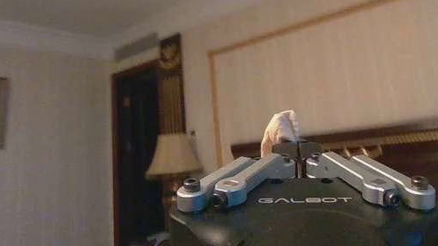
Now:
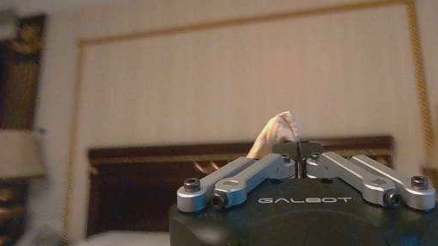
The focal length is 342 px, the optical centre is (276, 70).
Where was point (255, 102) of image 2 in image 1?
[377, 87]
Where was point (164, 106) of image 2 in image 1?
[290, 101]
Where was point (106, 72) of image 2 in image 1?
[234, 76]
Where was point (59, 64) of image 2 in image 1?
[195, 75]
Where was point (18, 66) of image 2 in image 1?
[167, 80]
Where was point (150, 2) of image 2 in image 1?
[262, 7]
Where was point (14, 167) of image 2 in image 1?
[178, 164]
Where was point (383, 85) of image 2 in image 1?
out of view
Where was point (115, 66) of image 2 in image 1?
[241, 70]
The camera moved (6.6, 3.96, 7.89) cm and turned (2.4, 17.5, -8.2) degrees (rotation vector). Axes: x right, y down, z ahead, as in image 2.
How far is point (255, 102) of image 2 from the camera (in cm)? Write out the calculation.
Match in image 1: (377, 87)
Lens distortion: small
Corrected for the turn = (377, 87) rotated by (-2.4, -17.5, 8.2) degrees = (266, 107)
Shift in x = 266 - 255 = 11 px
Pixels from centre = 266 - 276 = -10 px
Depth = (focal length × move right - pixels from centre × move ahead) / shift = (342 × 6.6 - (-10) × 7.89) / 11 = (2257.2 - (-78.9)) / 11 = 2336.1 / 11 = 212.4 cm
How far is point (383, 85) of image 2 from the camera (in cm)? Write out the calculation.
Match in image 1: out of view, so can't triangulate
Estimated depth ≈ 194.8 cm
